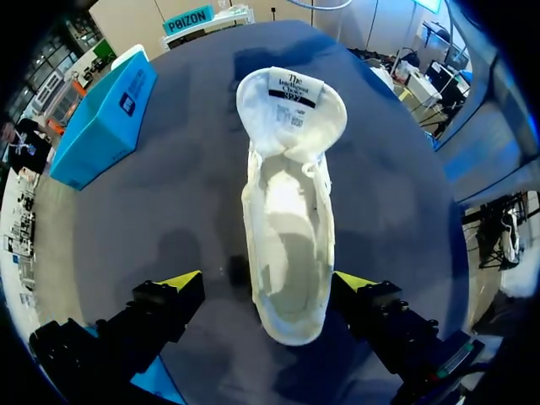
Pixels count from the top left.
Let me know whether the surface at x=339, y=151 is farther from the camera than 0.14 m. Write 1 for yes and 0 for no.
1
